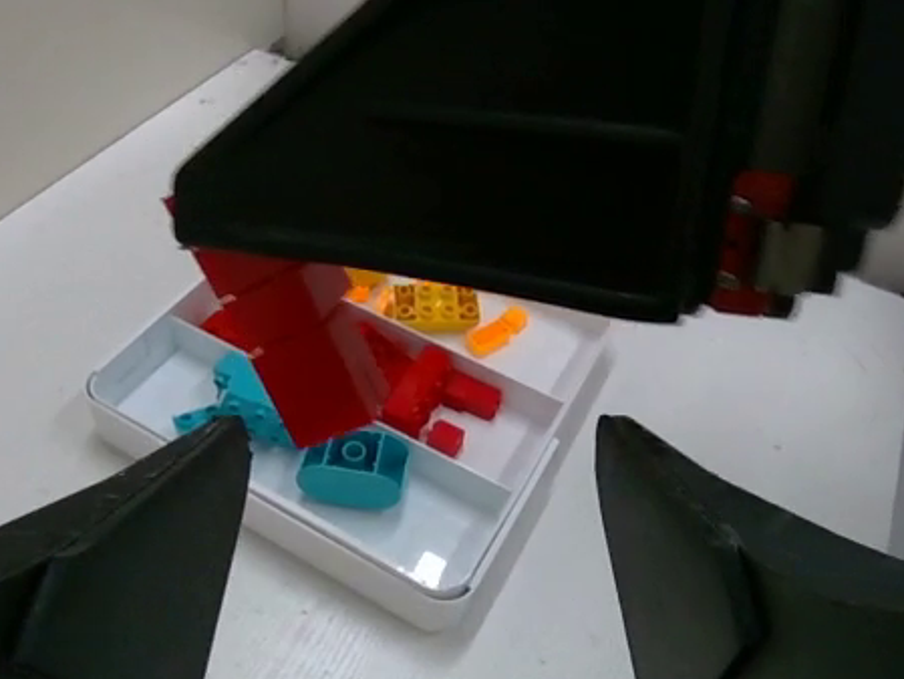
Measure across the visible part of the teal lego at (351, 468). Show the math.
True size ≈ 6.2 cm
Opposite edges: (302, 462), (405, 475)
Size in the image = √((405 − 302)² + (475 − 462)²) = 104 px
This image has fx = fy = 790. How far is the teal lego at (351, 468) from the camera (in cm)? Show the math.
Depth = focal length × true size ÷ size in the image = 790 × 6.2 ÷ 104 = 47.1 cm
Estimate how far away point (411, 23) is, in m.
0.112
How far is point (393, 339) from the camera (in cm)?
55.0
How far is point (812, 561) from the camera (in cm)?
7.7
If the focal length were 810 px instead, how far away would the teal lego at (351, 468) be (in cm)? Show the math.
Depth = focal length × true size ÷ size in the image = 810 × 6.2 ÷ 104 = 48.3 cm
